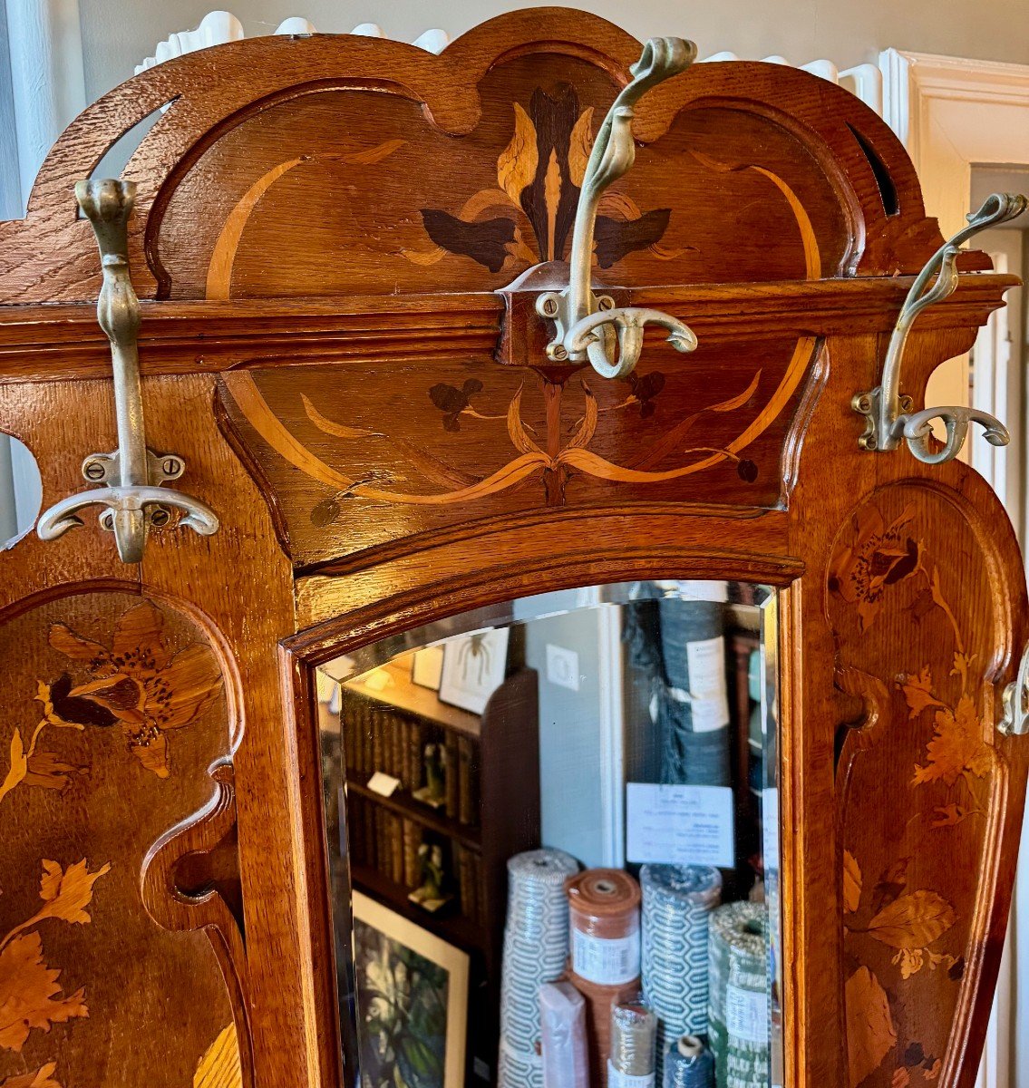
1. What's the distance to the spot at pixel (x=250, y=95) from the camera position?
About 1073 mm.
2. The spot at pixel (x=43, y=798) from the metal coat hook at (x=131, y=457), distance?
~245 mm
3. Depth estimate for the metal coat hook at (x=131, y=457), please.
Maybe 1049 mm.
